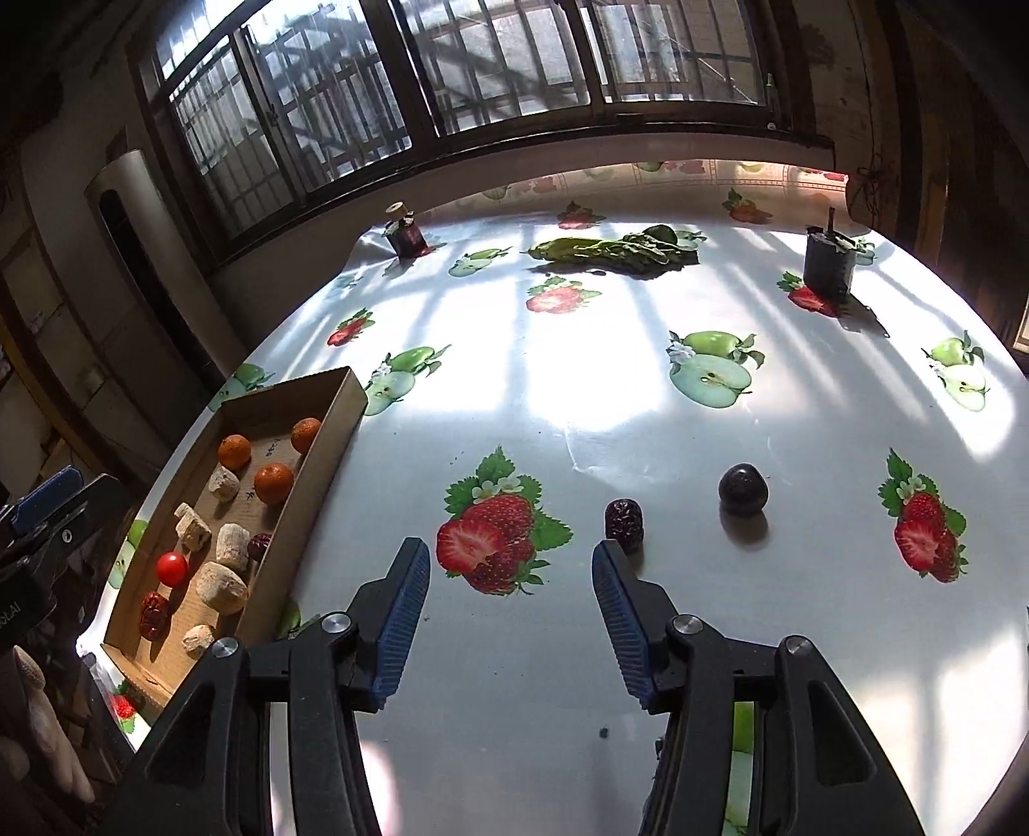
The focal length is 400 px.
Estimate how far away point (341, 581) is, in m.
0.212
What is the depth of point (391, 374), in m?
0.351
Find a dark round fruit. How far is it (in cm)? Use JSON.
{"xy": [742, 488], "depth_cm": 16.8}
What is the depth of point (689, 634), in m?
0.071
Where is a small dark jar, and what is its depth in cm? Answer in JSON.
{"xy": [404, 234], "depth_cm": 58.2}
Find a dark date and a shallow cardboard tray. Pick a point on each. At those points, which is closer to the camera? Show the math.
Dark date: pixel (624, 517), depth ~ 17.9 cm
Shallow cardboard tray: pixel (335, 438), depth ~ 27.7 cm
Comparison: 17.9 < 27.7
Closer to the camera: dark date
